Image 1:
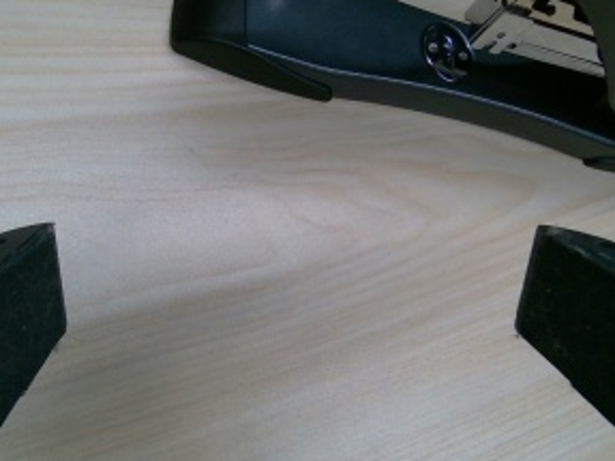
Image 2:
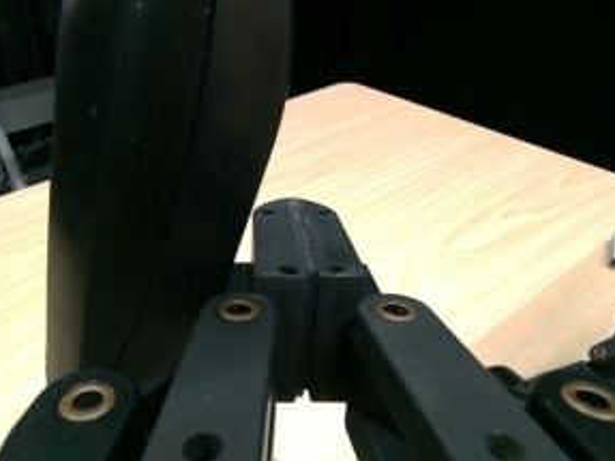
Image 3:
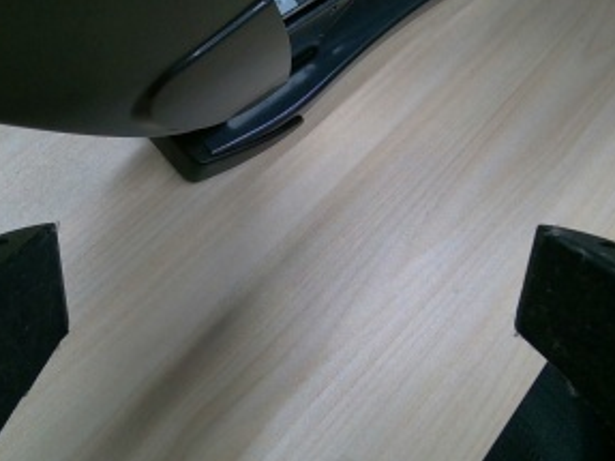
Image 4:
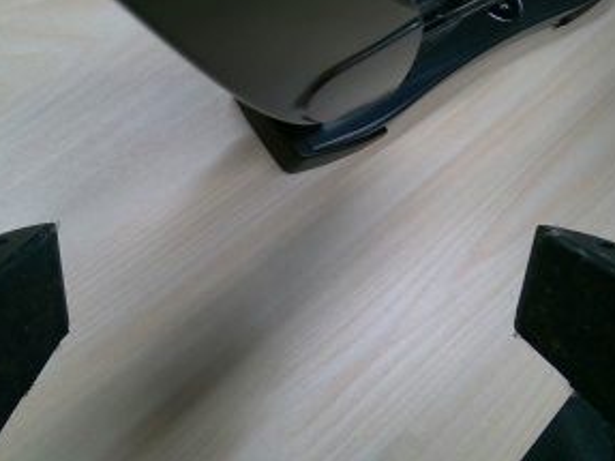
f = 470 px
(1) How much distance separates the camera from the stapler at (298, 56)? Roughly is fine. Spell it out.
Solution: Ten centimetres.
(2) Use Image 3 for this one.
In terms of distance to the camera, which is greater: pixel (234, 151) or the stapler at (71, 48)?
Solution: Pixel (234, 151).
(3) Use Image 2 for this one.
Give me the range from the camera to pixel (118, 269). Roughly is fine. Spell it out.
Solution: Eight centimetres.
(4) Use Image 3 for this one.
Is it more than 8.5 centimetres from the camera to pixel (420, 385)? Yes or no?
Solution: Yes.
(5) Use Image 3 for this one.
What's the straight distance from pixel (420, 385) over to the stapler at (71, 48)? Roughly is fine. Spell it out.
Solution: Fifteen centimetres.
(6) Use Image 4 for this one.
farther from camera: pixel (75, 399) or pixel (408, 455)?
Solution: Pixel (408, 455).
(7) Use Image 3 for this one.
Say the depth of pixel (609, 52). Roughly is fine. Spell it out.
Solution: Twenty-five centimetres.
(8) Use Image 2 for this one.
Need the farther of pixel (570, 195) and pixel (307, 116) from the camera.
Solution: Pixel (307, 116).
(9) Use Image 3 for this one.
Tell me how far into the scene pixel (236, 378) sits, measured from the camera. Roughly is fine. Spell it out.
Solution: Fifteen centimetres.
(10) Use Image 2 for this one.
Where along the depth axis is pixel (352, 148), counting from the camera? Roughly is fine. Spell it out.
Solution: Fifty-three centimetres.
